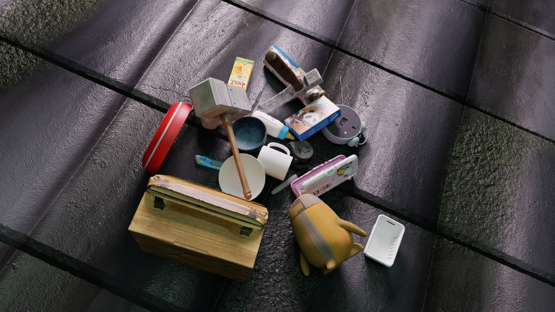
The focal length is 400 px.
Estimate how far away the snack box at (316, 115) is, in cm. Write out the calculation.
Edges: (292, 133), (336, 105)
Actual size across the view ≈ 15.8 cm
Size in pixels = √((336 - 292)² + (133 - 105)²) = 52 px
Distance from the camera = focal length × actual size / size in pixels = 400 × 15.8 / 52 = 121.5 cm
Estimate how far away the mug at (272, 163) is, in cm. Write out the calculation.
Edges: (281, 143), (268, 175)
Actual size across the view ≈ 9.8 cm
Size in pixels = √((281 - 268)² + (175 - 143)²) = 35 px
Distance from the camera = focal length × actual size / size in pixels = 400 × 9.8 / 35 = 112.0 cm
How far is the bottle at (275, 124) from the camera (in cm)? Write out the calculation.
Edges: (251, 115), (295, 139)
Actual size across the view ≈ 15.1 cm
Size in pixels = √((295 - 251)² + (139 - 115)²) = 50 px
Distance from the camera = focal length × actual size / size in pixels = 400 × 15.1 / 50 = 120.8 cm
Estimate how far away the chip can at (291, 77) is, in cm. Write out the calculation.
Edges: (267, 51), (316, 99)
Actual size across the view ≈ 22.2 cm
Size in pixels = √((316 - 267)² + (99 - 51)²) = 69 px
Distance from the camera = focal length × actual size / size in pixels = 400 × 22.2 / 69 = 128.7 cm
